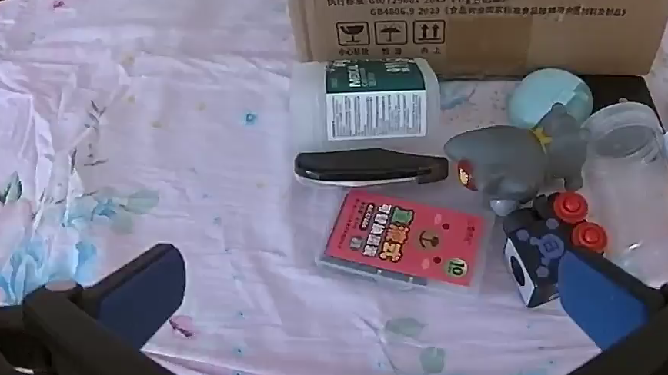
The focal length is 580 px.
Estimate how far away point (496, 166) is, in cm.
29.4
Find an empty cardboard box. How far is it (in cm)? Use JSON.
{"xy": [479, 29], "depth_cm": 35.3}
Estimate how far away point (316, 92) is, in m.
0.31
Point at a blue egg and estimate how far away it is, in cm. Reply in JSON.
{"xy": [552, 94], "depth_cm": 34.9}
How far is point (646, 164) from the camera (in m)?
0.34
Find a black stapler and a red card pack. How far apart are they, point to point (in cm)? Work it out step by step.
Black stapler: pixel (368, 169), depth ≈ 31.5 cm
Red card pack: pixel (405, 237), depth ≈ 29.8 cm
Gap across the image ≈ 4.0 cm
Depth gap = 31.5 - 29.8 = 1.7 cm
Straight-line distance = √(gap across the image² + depth gap²) = √(4.0² + 1.7²) = 4.3 cm
